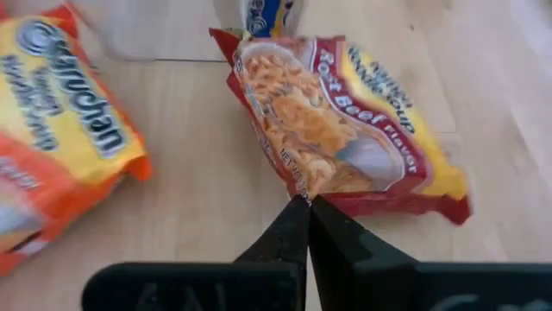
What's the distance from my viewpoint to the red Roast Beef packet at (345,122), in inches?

Maybe 5.1 in.

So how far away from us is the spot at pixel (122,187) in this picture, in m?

About 0.158 m from the camera.

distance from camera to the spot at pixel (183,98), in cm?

Approximately 18.8 cm.

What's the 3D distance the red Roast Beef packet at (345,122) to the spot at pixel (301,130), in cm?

It comes to 2.1 cm.

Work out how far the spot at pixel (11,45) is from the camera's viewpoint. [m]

I'd estimate 0.153 m.

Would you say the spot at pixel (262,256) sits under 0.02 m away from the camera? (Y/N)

N.

